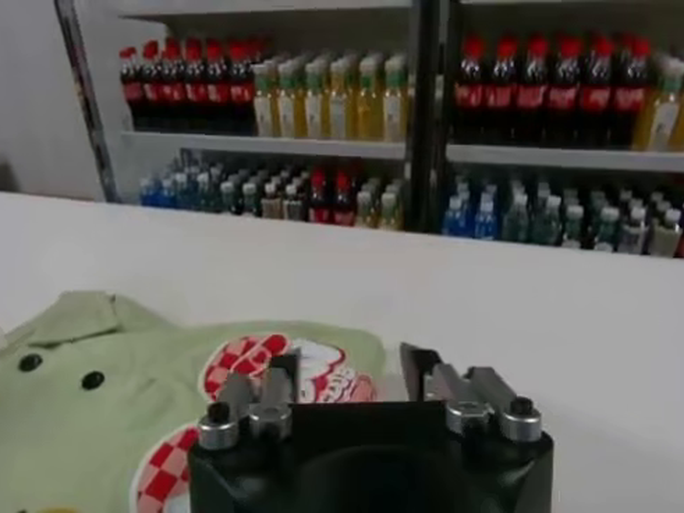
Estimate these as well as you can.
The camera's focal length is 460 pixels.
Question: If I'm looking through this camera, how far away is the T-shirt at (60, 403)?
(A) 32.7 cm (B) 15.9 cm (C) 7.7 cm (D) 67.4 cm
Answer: (A) 32.7 cm

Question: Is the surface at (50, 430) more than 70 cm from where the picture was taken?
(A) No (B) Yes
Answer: (A) No

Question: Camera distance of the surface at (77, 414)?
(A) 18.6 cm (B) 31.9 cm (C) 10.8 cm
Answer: (B) 31.9 cm

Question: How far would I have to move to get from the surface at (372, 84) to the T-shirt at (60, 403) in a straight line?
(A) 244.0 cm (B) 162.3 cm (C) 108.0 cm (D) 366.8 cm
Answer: (C) 108.0 cm

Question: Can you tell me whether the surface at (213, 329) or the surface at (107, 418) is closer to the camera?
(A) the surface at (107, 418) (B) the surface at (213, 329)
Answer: (A) the surface at (107, 418)

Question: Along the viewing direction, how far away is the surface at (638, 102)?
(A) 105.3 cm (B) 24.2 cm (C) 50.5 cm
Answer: (A) 105.3 cm

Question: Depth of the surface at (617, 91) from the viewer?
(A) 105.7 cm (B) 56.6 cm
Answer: (A) 105.7 cm

